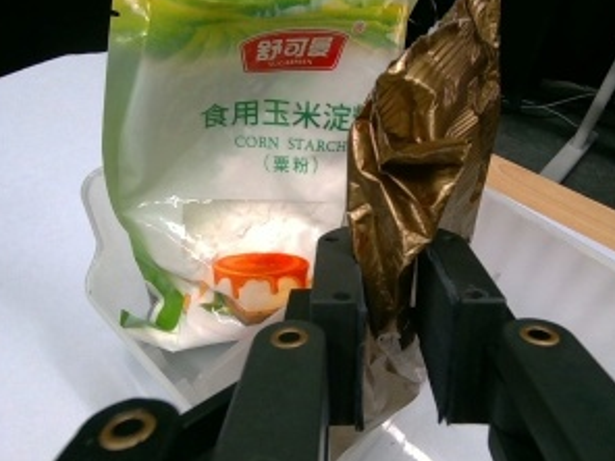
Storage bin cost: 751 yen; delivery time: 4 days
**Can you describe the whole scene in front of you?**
My black gripper is holding a crumpled gold packet upright. Beside it, a white and green bag labelled corn starch is standing in a whitish plastic tray. The tray is on a white surface, and the background is dark.

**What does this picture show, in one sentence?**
It shows a black gripper holding a wrinkled gold packet next to a bag of corn starch in a pale plastic tray.

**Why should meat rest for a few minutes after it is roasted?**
Resting helps the meat hold on to its juices when it is cut.

**Would you say the point at <239, 123> or the point at <568, 214> is farther from the camera?**
the point at <568, 214>

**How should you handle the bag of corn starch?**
Grip it gently and keep it upright so that it doesn't tear or spill powder.

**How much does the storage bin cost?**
The storage bin costs 751 yen.

**does the point at <458, 302> sit closer to the lens than the point at <79, 250> does
(Y/N)**
Y

**By how much does the camera's distance to the point at <69, 381> exceed its distance to the crinkled gold bag @ <431, 119>? Answer in inches. Don't use digits.**
six inches

